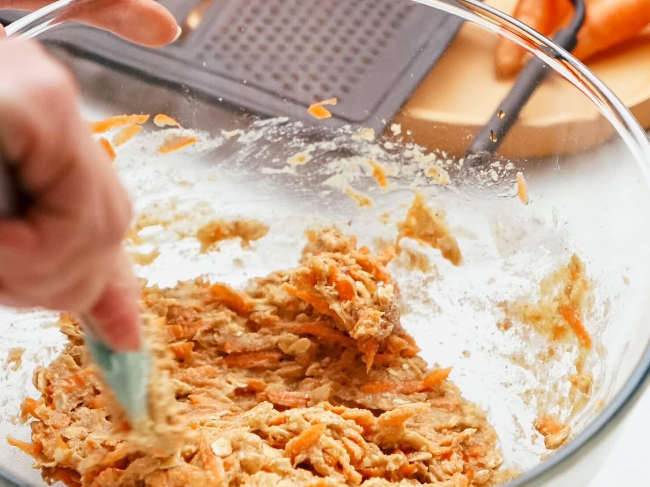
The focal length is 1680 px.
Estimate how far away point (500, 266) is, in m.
0.728
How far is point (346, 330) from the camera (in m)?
0.689
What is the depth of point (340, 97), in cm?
75.0
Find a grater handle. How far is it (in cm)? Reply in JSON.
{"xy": [514, 103], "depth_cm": 69.6}
